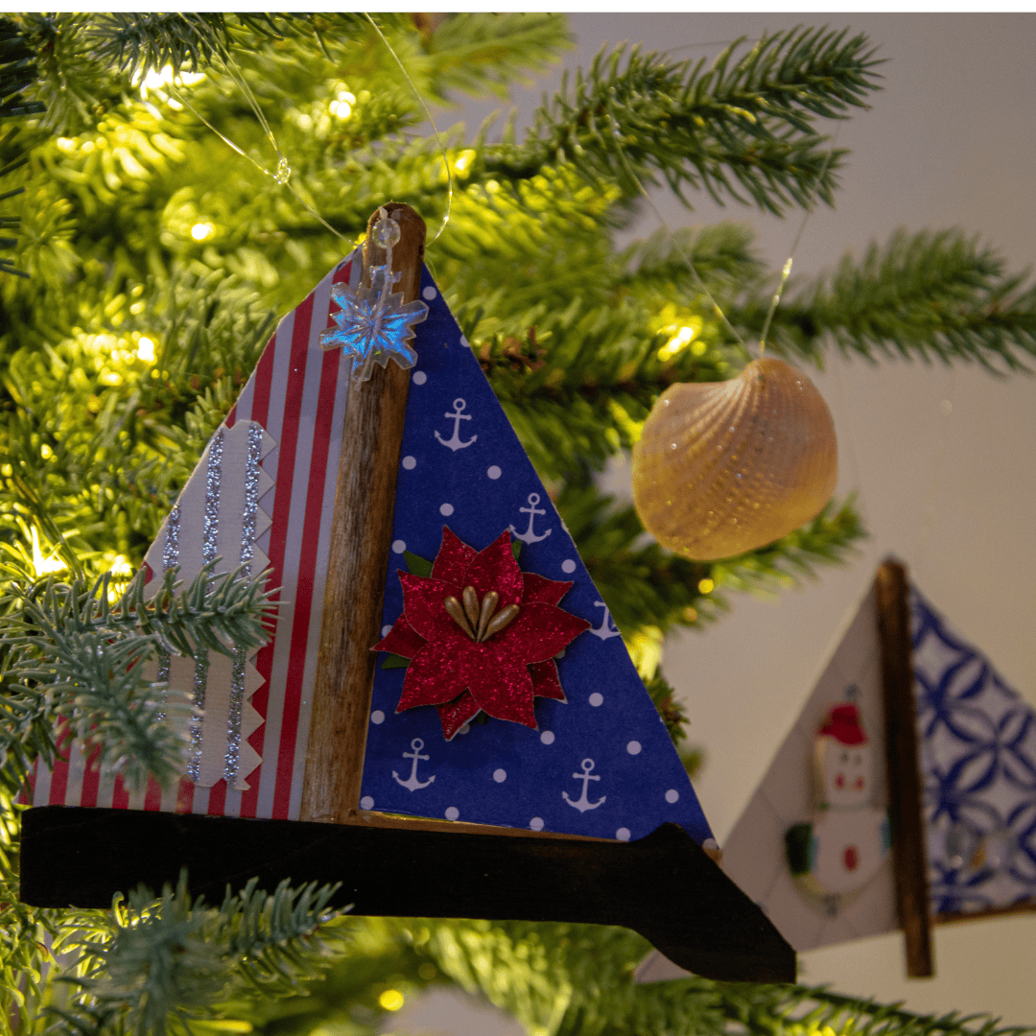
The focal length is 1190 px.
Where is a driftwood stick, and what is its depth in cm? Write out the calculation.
Location: (359, 555)
Opposite edges: (325, 820), (404, 207)
Size in pixels = sqrt((404 - 325)^2 + (820 - 207)^2) = 618 px
Physical size: about 13.8 cm
Distance from the camera = focal length * physical size / size in pixels = 1190 * 13.8 / 618 = 26.6 cm
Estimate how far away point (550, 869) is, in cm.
26.0
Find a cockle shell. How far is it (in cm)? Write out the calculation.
Location: (735, 461)
Opposite edges: (642, 519), (826, 405)
Size in pixels = sqrt((826 - 642)^2 + (519 - 405)^2) = 216 px
Physical size: about 5.6 cm
Distance from the camera = focal length * physical size / size in pixels = 1190 * 5.6 / 216 = 30.9 cm
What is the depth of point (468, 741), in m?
0.264
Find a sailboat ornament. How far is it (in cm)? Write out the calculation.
Location: (436, 682)
Opposite edges: (260, 361), (525, 915)
Size in pixels = sqrt((525 - 260)^2 + (915 - 361)^2) = 614 px
Physical size: about 13.5 cm
Distance from the camera = focal length * physical size / size in pixels = 1190 * 13.5 / 614 = 26.2 cm
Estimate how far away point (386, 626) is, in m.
0.265
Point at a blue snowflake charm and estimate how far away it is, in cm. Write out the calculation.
Location: (374, 324)
Opposite edges: (364, 380), (385, 267)
Size in pixels = sqrt((385 - 364)^2 + (380 - 267)^2) = 115 px
Physical size: about 2.6 cm
Distance from the camera = focal length * physical size / size in pixels = 1190 * 2.6 / 115 = 26.9 cm
